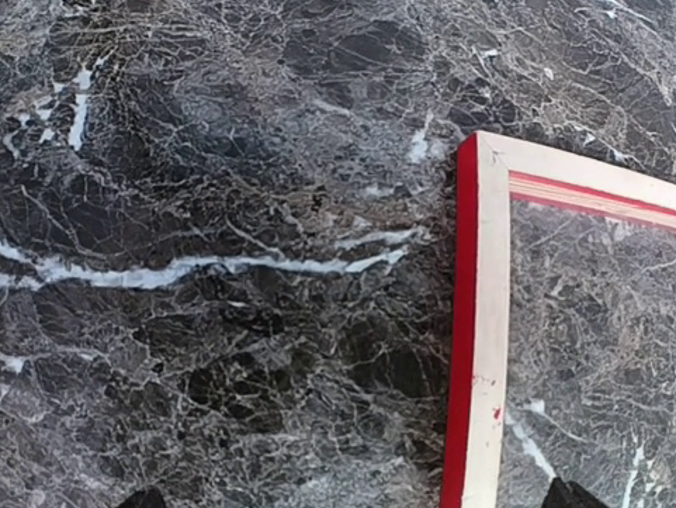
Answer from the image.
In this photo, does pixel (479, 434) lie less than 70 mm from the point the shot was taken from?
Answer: no
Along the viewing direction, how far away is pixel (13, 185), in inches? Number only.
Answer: 6.6
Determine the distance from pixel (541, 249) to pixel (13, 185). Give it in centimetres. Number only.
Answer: 23.5
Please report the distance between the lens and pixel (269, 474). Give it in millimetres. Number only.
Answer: 170
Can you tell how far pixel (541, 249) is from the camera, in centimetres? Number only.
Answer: 21.1
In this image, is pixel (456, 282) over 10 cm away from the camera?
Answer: yes
